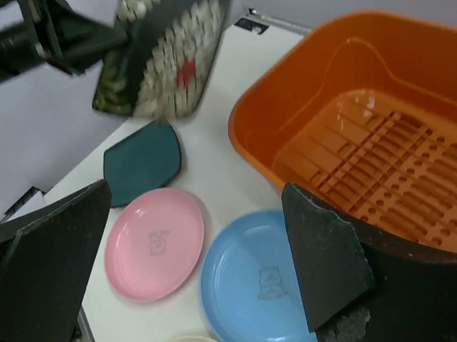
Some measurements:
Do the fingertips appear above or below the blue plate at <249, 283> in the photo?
above

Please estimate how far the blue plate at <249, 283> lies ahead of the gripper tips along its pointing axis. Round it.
6 cm

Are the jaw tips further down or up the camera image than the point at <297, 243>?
up

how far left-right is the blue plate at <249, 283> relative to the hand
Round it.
6 cm right

